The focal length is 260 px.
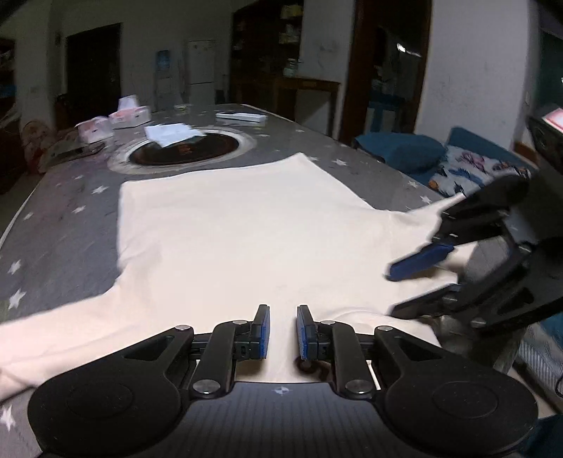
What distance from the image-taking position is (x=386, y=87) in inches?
119.03

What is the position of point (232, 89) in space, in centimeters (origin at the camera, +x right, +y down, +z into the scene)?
(-91.3, -283.8, 400.8)

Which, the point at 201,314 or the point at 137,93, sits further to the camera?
the point at 137,93

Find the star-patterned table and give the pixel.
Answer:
[67, 226]

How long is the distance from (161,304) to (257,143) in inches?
16.70

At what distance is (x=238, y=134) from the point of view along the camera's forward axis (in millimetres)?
566

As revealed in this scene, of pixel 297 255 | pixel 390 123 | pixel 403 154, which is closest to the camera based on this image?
pixel 297 255

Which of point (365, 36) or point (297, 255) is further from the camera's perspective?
point (365, 36)

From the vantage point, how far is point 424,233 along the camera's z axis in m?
0.26

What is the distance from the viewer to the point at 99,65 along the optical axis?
9.008 ft

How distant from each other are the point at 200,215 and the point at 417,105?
2.06 meters

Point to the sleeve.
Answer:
[53, 335]

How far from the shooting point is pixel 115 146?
50.6 centimetres

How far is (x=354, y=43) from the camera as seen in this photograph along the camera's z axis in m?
1.83

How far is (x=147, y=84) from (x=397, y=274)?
501.3cm

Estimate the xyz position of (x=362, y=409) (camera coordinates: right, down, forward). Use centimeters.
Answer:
(1.8, 3.7, 4.9)

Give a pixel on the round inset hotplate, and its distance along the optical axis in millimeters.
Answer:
(187, 153), 455 millimeters

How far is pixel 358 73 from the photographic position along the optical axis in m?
2.05

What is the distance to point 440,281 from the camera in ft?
0.68

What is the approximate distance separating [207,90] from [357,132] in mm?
2883
